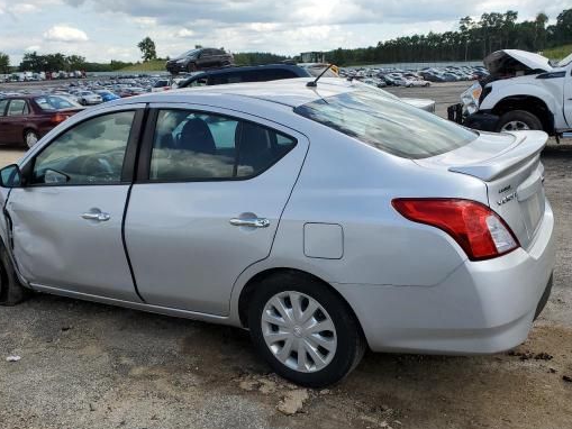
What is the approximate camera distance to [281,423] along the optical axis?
3.17m

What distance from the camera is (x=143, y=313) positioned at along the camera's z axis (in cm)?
468

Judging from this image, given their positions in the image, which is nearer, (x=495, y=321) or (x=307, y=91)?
(x=495, y=321)

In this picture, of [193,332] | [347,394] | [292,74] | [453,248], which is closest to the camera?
[453,248]

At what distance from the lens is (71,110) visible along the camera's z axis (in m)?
16.2

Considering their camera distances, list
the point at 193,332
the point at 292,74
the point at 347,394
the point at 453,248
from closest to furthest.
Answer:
the point at 453,248
the point at 347,394
the point at 193,332
the point at 292,74

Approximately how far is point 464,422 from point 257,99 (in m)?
2.05

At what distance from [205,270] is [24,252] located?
164 centimetres

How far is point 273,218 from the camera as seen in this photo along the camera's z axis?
330 cm

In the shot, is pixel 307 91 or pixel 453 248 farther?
pixel 307 91

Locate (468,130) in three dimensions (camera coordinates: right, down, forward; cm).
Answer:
(117, -54, 421)

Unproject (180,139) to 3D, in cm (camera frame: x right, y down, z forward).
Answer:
(-64, -45, 385)

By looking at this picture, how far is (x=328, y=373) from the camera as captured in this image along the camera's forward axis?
132 inches

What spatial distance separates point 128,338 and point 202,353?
59 cm

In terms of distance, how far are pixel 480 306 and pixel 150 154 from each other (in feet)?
6.92

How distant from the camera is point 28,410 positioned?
3.39 meters

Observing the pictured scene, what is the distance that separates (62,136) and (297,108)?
179 centimetres

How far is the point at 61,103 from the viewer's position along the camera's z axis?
54.5 ft

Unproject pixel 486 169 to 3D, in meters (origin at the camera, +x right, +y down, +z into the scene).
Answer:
(0.94, -0.21, 3.08)

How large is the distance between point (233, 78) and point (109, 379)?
796 centimetres

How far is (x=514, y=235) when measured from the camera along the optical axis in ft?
10.1

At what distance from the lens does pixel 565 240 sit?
6.20 metres

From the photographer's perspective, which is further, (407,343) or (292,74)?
(292,74)
